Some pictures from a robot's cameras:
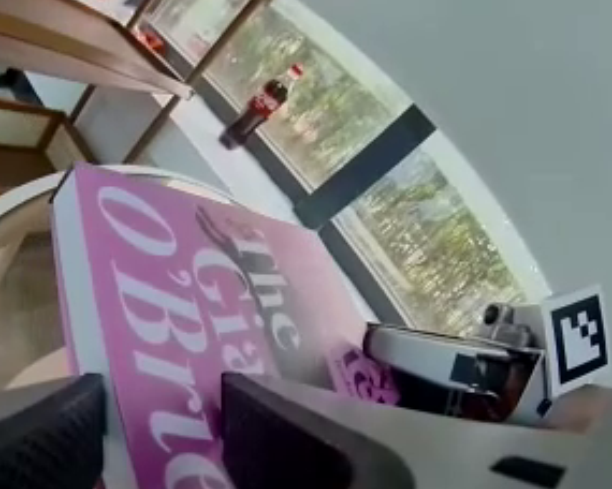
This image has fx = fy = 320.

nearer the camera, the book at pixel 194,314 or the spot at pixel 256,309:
the book at pixel 194,314
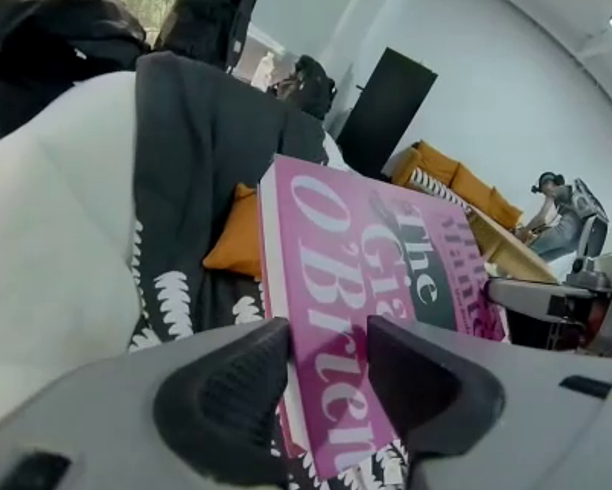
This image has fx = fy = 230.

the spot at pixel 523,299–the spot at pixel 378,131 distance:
1.702 meters
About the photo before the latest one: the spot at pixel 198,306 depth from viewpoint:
0.114 meters
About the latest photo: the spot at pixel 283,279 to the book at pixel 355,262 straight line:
0.041 meters
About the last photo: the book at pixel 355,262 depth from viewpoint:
0.126 meters
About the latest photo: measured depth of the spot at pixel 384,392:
0.096 meters
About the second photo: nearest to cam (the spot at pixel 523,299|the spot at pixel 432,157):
the spot at pixel 523,299
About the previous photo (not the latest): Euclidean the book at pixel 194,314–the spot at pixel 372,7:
0.803 meters
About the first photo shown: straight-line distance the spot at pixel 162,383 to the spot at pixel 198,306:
0.031 meters
